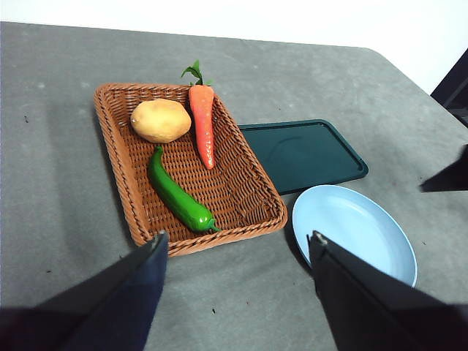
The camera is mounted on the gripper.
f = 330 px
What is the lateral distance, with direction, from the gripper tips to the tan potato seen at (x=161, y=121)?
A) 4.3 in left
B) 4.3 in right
A
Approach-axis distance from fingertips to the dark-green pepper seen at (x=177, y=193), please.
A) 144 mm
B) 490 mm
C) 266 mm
C
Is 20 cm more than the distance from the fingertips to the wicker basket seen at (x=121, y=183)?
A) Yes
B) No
B
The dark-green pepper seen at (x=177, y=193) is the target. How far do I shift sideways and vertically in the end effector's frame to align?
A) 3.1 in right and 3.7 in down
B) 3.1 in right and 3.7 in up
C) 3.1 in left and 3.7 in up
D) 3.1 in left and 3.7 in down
D
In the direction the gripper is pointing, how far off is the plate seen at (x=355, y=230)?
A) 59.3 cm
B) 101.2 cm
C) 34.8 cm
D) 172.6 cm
C
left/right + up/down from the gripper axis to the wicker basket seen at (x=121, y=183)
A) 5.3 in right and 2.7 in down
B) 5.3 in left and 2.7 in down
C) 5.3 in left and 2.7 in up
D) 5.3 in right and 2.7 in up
B
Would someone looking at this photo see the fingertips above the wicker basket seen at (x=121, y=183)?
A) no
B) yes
A
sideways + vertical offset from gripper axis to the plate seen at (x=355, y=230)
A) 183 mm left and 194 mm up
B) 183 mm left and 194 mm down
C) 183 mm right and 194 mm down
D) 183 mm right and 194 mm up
C
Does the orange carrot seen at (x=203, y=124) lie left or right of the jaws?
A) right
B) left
B
